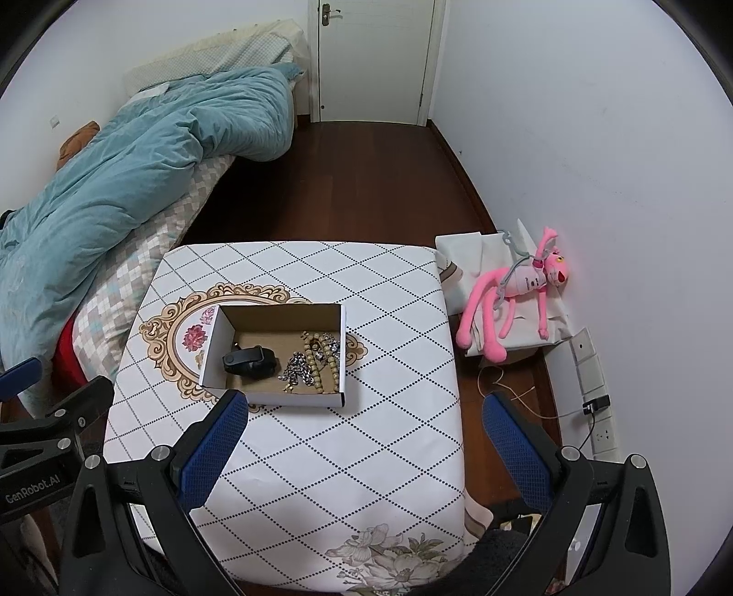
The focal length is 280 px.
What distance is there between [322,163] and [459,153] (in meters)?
0.827

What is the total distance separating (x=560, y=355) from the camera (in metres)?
0.718

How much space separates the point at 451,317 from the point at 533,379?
1.276ft

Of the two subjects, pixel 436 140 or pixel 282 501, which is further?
pixel 436 140

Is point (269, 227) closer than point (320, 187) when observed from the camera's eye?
Yes

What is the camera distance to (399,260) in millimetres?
508

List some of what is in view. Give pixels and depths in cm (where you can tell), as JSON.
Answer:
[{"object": "beige bead strand", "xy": [325, 357]}, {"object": "pink plush toy", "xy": [517, 293], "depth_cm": 76.1}, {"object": "white diamond-pattern cloth", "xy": [357, 449], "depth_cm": 33.5}, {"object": "open cardboard box", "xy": [341, 330]}, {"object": "white door", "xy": [375, 59]}, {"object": "teal duvet", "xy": [128, 174]}]

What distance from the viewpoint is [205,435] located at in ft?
0.244

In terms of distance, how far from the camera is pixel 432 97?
5.583ft

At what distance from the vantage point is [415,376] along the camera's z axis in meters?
0.393

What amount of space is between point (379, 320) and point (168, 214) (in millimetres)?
587

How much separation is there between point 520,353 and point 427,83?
2.039m

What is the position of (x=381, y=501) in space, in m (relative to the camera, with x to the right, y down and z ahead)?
(0.022, 0.240, 0.298)

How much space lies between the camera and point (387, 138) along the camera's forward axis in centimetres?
175.1

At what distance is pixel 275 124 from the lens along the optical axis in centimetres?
101.3

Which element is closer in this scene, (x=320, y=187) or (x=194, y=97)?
(x=194, y=97)

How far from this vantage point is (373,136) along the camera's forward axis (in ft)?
5.739

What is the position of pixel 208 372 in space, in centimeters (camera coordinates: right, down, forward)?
(-19.8, 7.8, 31.4)
